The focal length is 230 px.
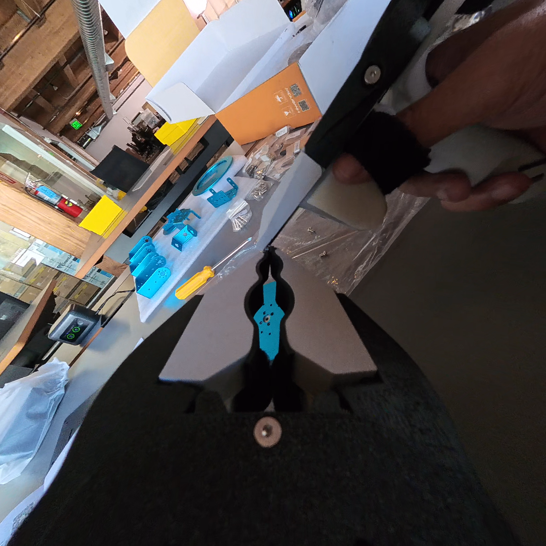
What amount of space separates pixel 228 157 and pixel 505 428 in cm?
55.8

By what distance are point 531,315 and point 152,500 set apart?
172mm

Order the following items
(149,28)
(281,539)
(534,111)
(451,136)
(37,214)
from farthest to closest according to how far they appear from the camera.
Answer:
(37,214), (149,28), (451,136), (534,111), (281,539)

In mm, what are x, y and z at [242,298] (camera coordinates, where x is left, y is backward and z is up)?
(13, -94, -10)

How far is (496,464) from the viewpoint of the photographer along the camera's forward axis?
10.0 cm

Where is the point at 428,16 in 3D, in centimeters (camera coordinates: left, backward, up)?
(-6.0, -8.9, 10.0)

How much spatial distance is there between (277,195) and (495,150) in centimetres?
11.0

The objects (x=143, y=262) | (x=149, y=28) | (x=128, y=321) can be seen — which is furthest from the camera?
(x=149, y=28)

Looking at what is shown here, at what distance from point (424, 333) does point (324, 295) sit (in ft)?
0.291

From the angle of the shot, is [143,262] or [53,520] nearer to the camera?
[53,520]

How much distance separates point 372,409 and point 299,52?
21.76 inches

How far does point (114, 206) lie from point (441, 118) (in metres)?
1.553

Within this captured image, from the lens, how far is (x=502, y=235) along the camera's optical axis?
14.2cm

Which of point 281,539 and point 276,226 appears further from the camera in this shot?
point 276,226

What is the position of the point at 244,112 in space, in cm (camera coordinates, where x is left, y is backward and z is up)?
(5.8, -46.3, 32.5)

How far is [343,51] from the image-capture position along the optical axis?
35.5cm

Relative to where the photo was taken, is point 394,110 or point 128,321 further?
point 128,321

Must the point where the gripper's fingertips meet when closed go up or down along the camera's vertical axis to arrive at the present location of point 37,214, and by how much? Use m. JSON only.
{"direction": "up", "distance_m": 0.474}

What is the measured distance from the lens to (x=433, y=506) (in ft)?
0.132

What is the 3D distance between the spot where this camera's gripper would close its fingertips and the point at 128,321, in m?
0.395

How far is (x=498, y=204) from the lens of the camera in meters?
0.123

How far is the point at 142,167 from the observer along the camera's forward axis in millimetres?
2056

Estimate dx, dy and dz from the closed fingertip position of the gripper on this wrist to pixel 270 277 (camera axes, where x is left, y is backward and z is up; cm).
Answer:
(0.2, -9.5, -1.9)

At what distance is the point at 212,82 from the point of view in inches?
27.11

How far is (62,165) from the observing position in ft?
15.605

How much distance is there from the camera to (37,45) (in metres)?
4.555

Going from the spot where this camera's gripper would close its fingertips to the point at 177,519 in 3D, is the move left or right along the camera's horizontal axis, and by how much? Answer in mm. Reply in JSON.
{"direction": "left", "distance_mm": 16}
